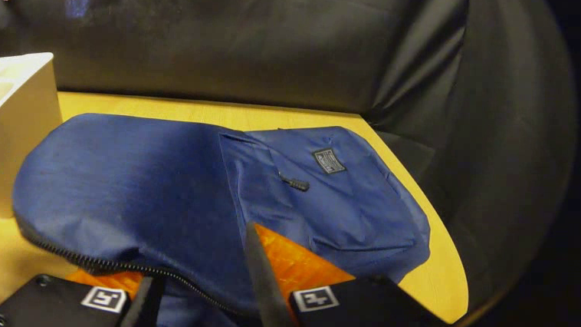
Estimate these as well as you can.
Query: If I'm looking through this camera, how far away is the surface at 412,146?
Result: Roughly 79.8cm.
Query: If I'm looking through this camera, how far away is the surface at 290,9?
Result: Roughly 41.8cm.
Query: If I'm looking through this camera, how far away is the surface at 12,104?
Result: Roughly 13.4cm.
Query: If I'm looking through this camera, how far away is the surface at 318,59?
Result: Roughly 51.4cm.
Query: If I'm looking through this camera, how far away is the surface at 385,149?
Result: Roughly 56.2cm.
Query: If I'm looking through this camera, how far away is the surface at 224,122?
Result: Roughly 48.0cm.
